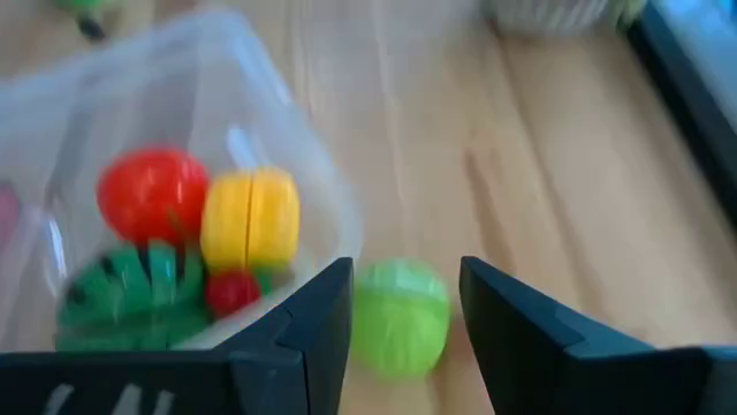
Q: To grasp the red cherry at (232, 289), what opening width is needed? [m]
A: 0.023m
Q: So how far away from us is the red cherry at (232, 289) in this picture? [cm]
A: 16.3cm
